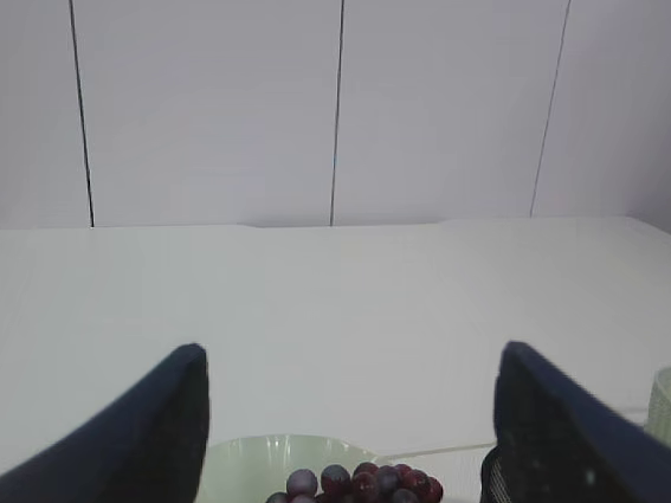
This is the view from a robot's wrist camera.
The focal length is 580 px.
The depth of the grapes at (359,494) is 358 mm.
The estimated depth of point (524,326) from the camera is 722 mm.
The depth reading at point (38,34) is 817 mm.
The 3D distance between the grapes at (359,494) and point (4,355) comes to 439 mm.
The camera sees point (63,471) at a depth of 76 mm.
